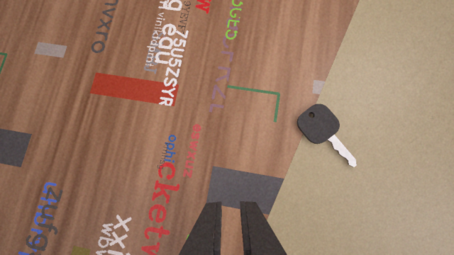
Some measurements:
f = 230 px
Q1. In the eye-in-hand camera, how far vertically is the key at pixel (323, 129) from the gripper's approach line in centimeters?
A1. 2.6 up

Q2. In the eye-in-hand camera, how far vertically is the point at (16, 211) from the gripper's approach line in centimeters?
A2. 2.7 down

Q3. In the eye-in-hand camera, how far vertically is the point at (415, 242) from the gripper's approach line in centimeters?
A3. 3.4 down

